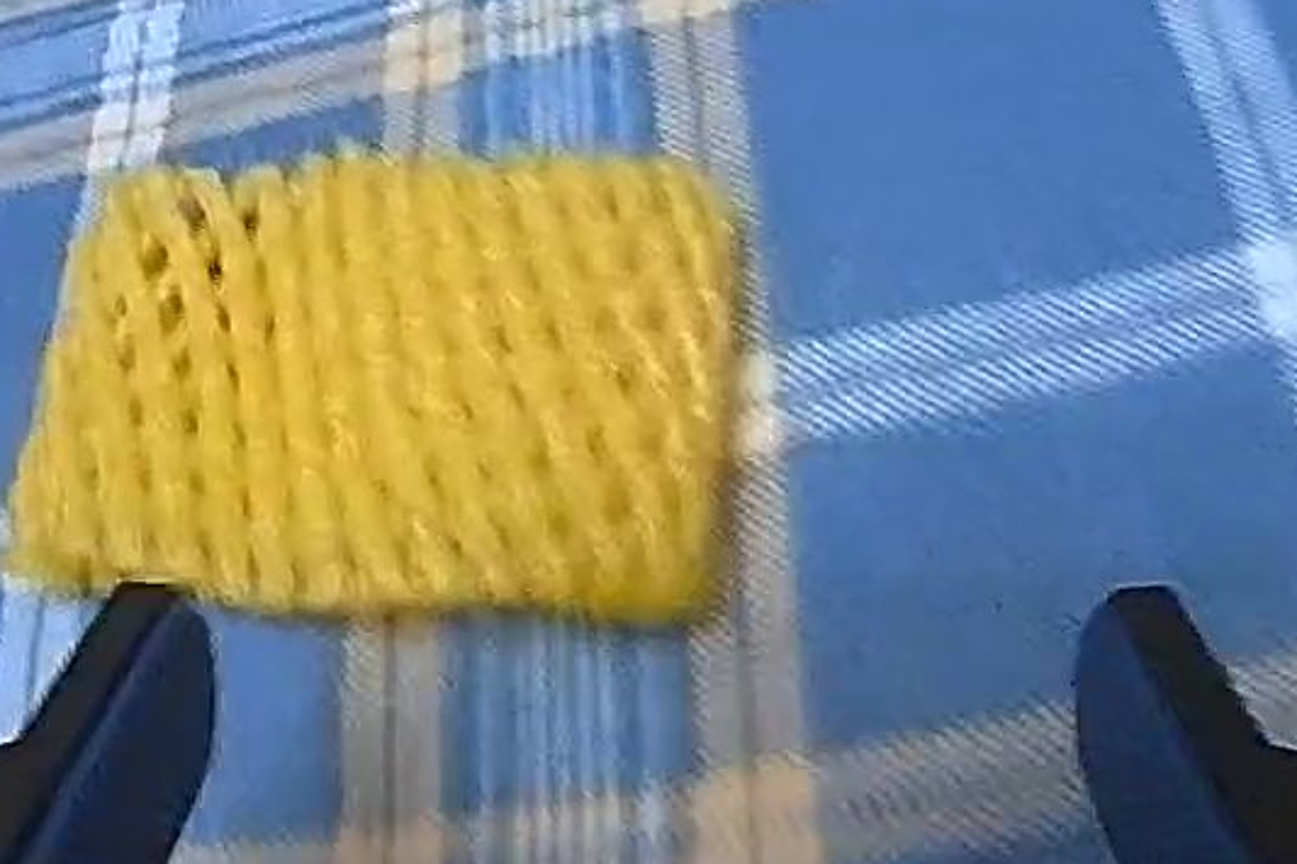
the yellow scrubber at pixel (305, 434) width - 51mm
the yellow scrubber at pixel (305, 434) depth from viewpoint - 160mm
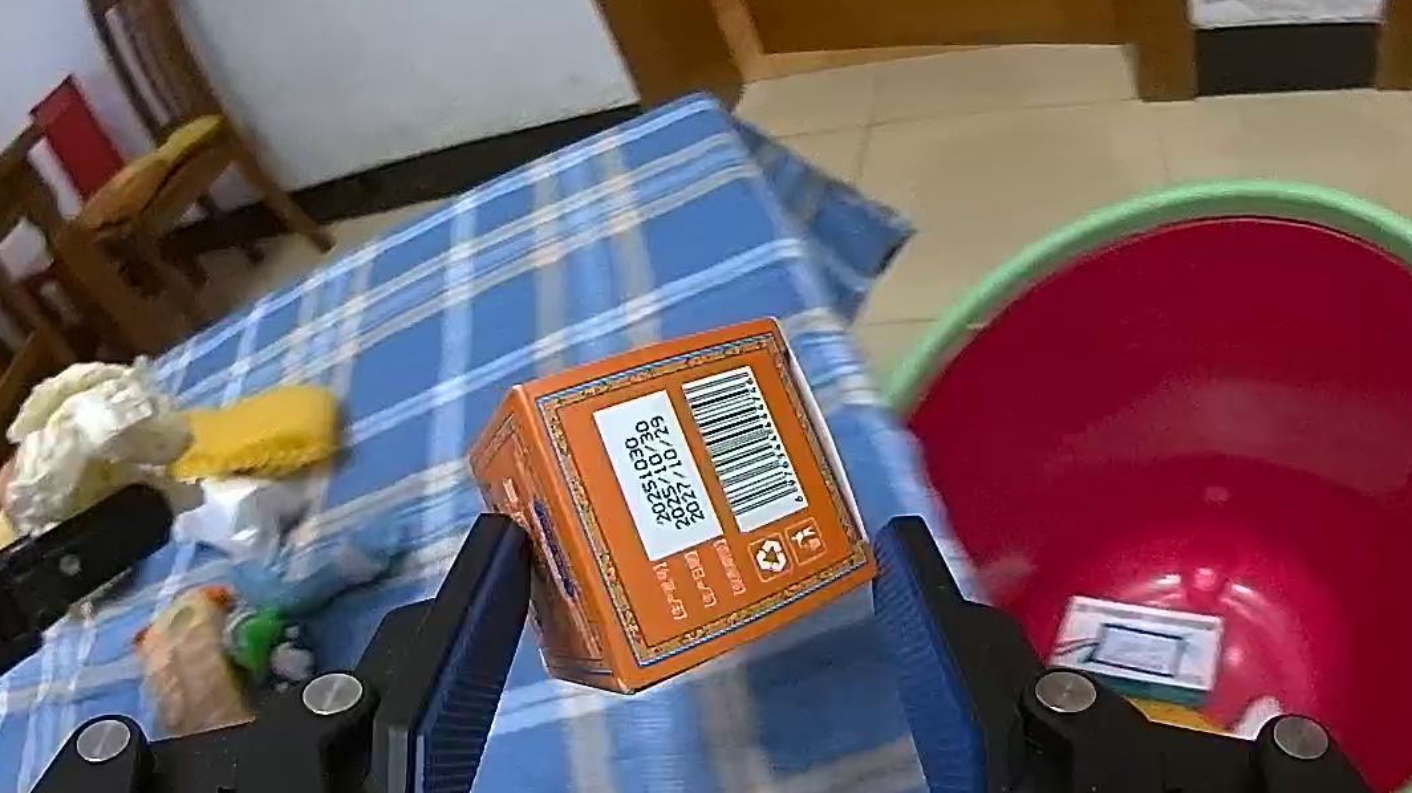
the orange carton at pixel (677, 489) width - 45mm
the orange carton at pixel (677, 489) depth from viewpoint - 108mm
